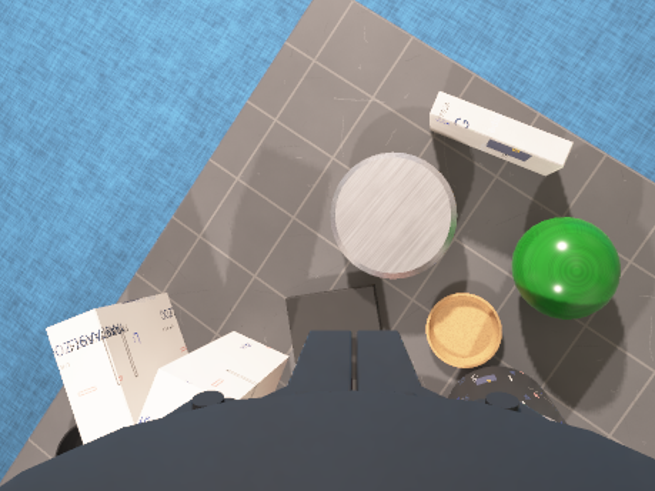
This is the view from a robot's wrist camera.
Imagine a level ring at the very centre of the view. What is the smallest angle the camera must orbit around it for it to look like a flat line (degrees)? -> 80°
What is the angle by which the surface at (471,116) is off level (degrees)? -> 0°
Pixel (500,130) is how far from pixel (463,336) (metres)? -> 0.147 m
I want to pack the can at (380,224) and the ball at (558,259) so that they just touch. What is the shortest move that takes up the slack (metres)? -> 0.040 m
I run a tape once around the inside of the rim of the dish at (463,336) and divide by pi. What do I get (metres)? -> 0.048 m
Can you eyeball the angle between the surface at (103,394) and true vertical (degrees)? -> 90°
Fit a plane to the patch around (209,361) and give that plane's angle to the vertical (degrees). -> 0°
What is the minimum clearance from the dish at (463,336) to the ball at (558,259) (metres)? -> 0.024 m
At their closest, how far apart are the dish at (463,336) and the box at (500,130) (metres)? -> 0.095 m
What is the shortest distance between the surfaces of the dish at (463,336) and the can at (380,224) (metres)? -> 0.024 m
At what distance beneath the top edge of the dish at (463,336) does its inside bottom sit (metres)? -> 0.006 m
